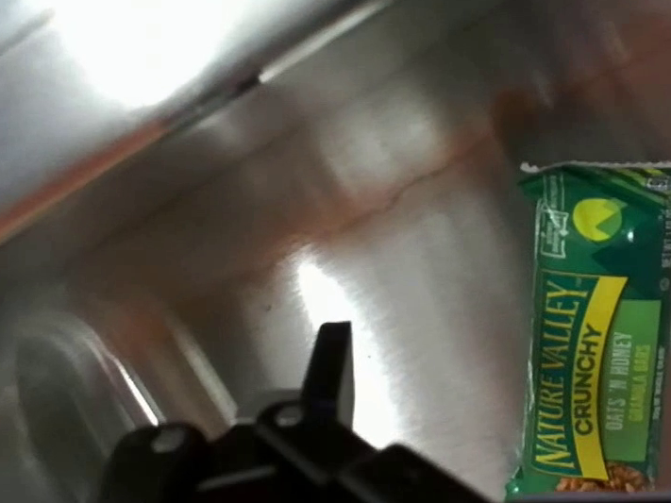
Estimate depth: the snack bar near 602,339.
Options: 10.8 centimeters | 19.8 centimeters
19.8 centimeters

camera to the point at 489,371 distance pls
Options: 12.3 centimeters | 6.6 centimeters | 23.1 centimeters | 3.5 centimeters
23.1 centimeters

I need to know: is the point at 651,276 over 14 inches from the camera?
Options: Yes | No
No

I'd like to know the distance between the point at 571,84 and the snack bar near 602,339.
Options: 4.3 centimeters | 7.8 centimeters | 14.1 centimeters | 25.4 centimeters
7.8 centimeters

